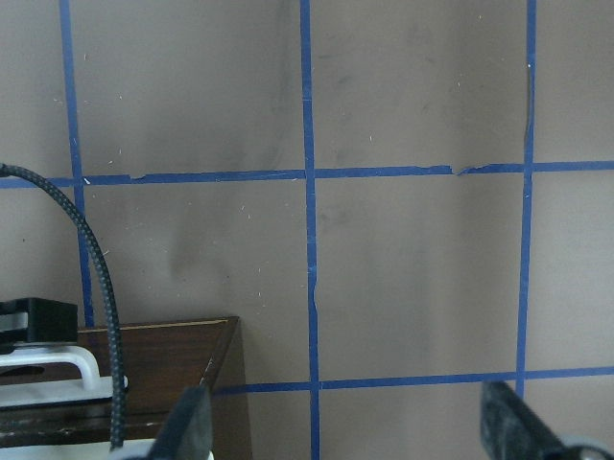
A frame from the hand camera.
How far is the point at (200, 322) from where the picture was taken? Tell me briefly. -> Around 479 mm.
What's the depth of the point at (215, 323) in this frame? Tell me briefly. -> 478 mm or so.
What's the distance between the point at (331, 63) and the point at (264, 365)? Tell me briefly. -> approx 336 mm
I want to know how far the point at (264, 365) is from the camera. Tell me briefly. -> Around 501 mm.
